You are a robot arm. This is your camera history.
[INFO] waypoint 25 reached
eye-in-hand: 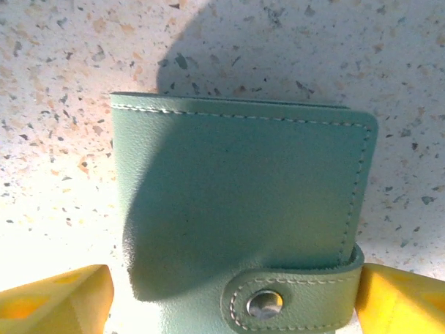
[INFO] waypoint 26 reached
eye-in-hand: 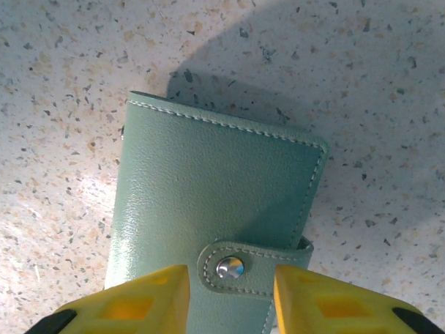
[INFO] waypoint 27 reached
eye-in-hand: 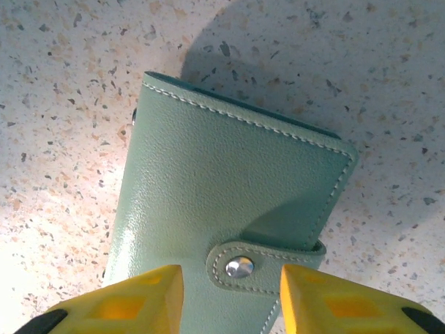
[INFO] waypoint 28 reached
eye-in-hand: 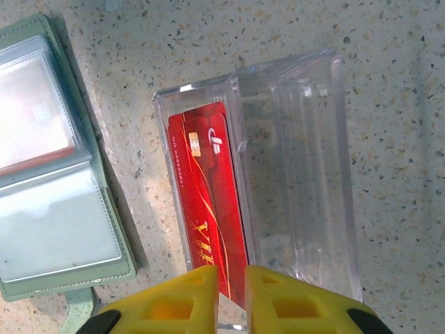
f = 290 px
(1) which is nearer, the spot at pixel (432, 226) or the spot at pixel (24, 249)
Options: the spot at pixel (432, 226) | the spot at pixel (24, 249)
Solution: the spot at pixel (432, 226)
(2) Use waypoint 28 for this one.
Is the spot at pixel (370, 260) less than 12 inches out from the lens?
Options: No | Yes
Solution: Yes
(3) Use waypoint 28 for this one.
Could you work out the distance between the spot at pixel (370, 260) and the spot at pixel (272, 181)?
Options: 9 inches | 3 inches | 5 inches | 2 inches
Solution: 3 inches
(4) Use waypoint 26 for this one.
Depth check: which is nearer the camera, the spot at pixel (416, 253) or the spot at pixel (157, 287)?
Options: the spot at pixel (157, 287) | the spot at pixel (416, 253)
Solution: the spot at pixel (157, 287)
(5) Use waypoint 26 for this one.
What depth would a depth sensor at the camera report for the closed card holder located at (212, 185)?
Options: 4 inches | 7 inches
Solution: 4 inches
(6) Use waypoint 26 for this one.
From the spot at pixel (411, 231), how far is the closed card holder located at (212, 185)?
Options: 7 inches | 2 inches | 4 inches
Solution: 4 inches
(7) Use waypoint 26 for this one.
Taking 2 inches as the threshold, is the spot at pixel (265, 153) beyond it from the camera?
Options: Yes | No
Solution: Yes
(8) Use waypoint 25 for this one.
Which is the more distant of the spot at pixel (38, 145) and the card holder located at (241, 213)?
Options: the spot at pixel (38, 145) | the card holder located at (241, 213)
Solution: the spot at pixel (38, 145)
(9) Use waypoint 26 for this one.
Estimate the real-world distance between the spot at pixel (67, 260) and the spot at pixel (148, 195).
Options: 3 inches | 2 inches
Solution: 3 inches
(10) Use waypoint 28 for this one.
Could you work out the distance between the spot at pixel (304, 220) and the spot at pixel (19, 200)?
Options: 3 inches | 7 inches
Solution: 7 inches
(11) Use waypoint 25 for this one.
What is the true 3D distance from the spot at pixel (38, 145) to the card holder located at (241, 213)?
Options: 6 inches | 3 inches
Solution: 3 inches
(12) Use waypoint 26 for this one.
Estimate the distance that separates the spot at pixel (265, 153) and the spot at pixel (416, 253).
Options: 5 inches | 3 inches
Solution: 3 inches
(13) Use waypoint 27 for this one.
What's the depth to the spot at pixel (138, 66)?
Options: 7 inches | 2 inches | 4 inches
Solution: 4 inches
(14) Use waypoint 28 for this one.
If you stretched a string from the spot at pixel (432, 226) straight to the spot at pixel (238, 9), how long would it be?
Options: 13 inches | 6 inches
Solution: 6 inches
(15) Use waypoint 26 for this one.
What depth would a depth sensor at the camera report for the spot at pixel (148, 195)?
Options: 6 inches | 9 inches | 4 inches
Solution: 4 inches
